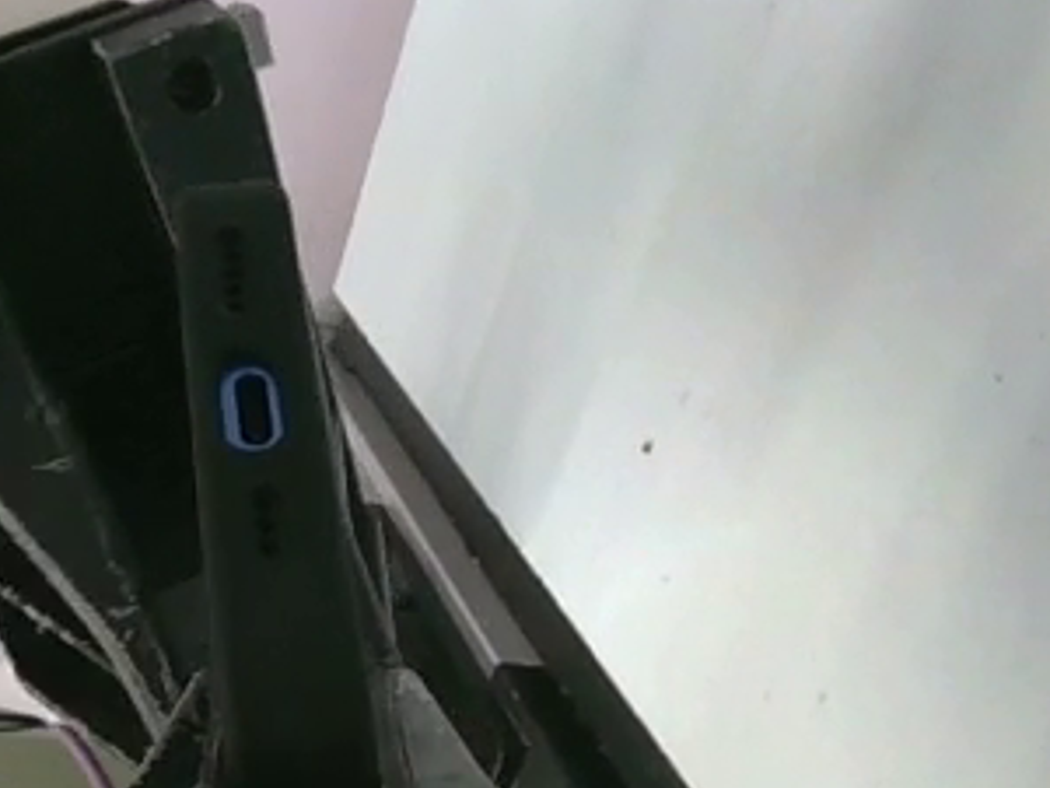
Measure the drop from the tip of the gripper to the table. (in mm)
206 millimeters.
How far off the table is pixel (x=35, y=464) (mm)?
230 millimeters.
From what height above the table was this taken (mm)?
257 millimeters.
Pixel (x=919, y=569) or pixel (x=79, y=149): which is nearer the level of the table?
Pixel (x=919, y=569).
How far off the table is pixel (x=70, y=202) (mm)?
230 millimeters.
